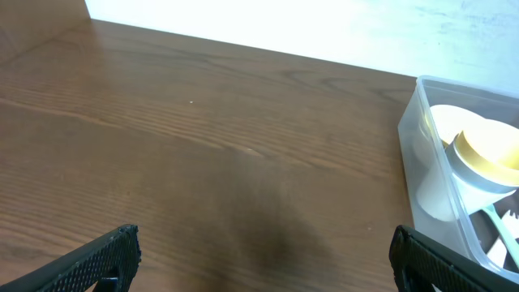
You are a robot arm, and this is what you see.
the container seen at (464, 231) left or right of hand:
right
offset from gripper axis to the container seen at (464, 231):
173 mm to the right, 90 mm down
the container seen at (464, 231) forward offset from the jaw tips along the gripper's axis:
97 mm
